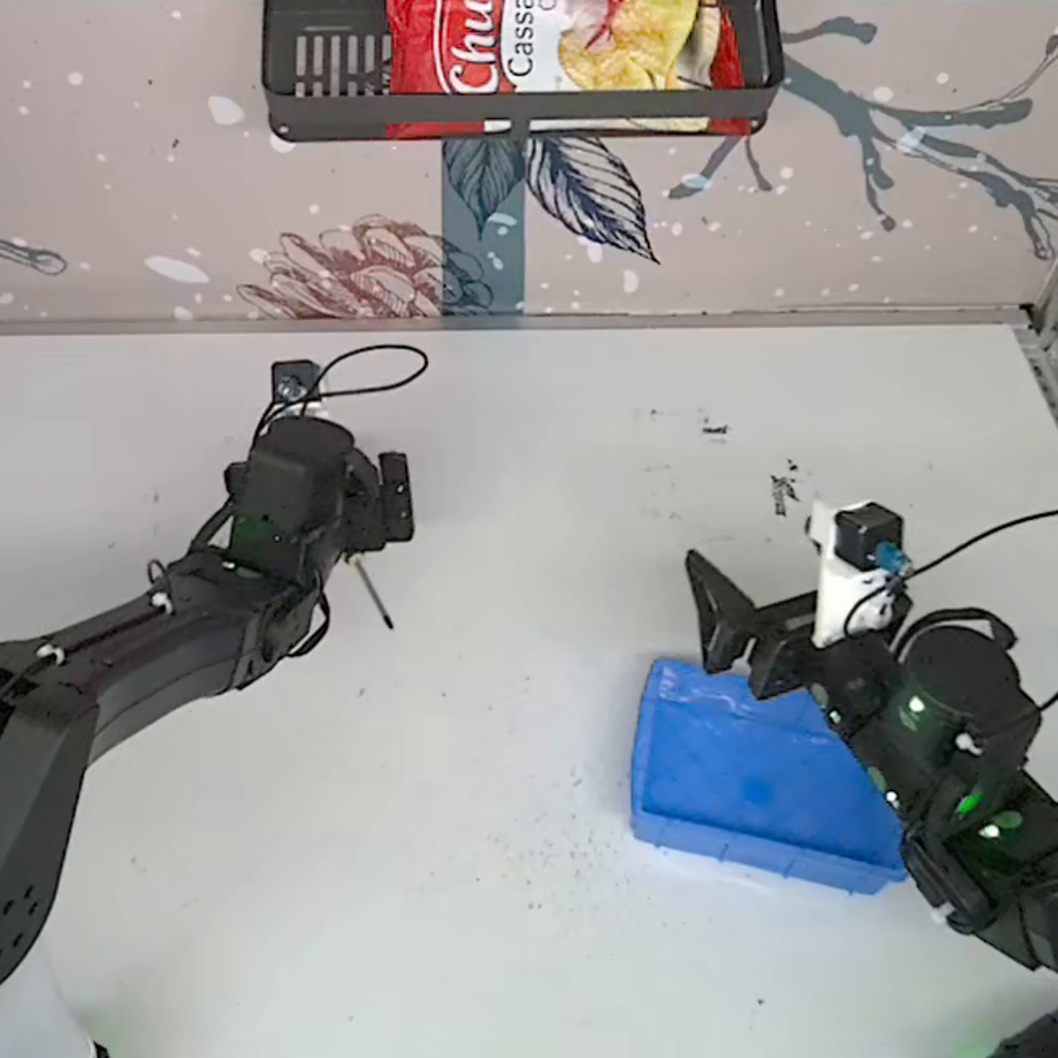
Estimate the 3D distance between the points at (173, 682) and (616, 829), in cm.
42.6
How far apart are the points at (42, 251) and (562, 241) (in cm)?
53.8
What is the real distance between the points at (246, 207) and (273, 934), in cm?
67.6
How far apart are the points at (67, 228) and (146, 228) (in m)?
0.08
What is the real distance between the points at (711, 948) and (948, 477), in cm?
50.9
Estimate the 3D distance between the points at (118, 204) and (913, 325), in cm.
83.8
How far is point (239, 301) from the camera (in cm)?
125.6
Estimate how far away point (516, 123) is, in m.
0.92
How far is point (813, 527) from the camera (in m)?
0.70
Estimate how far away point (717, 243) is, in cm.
121.9
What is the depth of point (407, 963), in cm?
84.5
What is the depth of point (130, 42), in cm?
104.0
